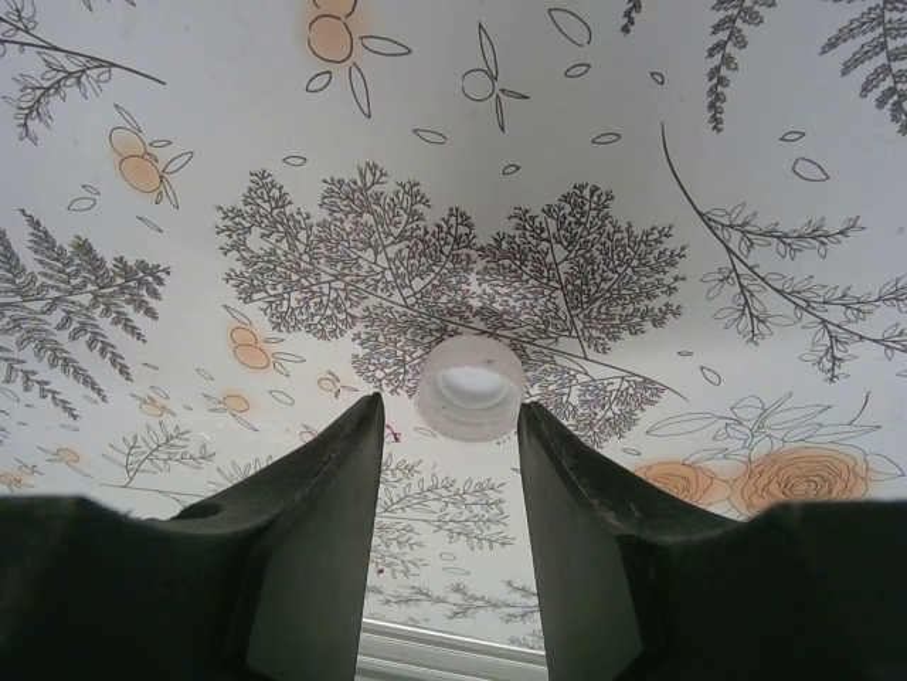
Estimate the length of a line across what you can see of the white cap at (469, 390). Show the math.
True size ≈ 3.2 cm
Edge pixels: (457, 438), (484, 336)
Size in the image = √((484 − 457)² + (438 − 336)²) = 106 px
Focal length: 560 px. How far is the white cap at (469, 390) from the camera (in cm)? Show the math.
Depth = focal length × true size ÷ size in the image = 560 × 3.2 ÷ 106 = 16.9 cm
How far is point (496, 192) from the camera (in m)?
0.130
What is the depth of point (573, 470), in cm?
9.4
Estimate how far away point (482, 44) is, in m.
0.111
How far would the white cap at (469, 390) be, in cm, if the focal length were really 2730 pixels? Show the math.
Depth = focal length × true size ÷ size in the image = 2730 × 3.2 ÷ 106 = 82.4 cm
